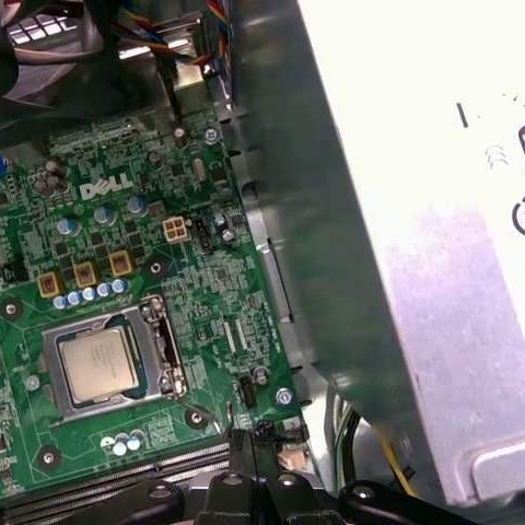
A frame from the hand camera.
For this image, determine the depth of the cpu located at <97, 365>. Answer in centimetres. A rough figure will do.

About 21 centimetres.

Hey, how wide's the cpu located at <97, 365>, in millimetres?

About 33 millimetres.

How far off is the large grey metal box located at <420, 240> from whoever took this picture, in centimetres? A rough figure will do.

About 7 centimetres.

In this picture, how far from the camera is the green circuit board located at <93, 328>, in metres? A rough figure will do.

About 0.21 metres.

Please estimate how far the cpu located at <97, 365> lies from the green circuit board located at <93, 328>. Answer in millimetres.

About 18 millimetres.

